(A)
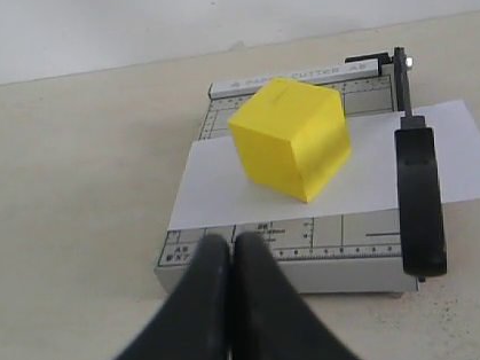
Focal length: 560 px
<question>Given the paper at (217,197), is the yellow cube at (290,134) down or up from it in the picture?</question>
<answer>up</answer>
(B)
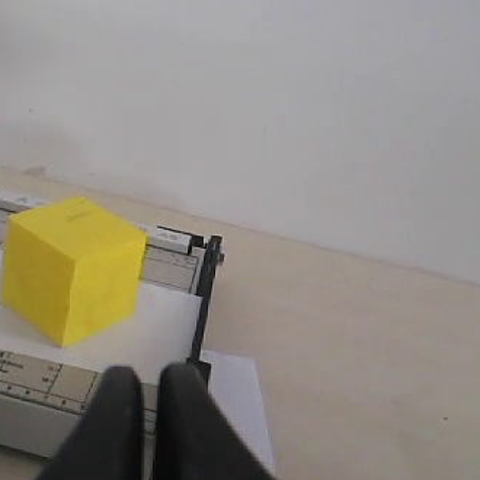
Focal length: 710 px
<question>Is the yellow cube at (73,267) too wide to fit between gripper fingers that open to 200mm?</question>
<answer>no</answer>
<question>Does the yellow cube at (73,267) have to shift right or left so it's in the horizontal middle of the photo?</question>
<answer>right</answer>
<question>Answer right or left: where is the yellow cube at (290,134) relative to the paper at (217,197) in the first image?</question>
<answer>right</answer>
